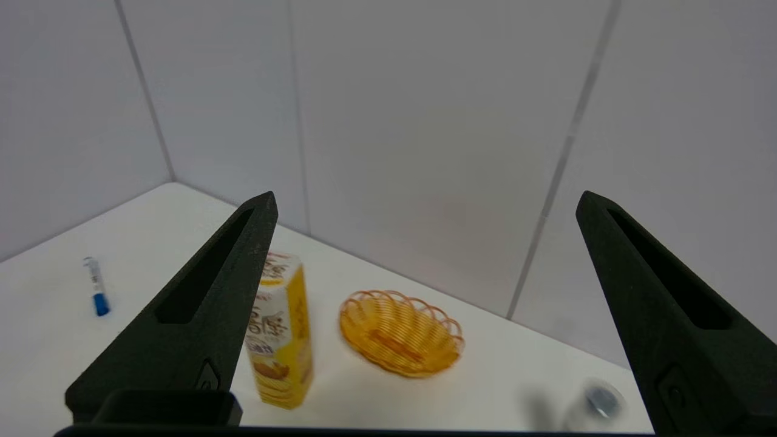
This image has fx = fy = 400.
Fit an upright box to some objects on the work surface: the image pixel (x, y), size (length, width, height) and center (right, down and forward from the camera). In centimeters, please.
- yellow woven basket: [403, 335]; [17.5, 13.0, 4.8]; [2.5, 16.8, 57.5] cm

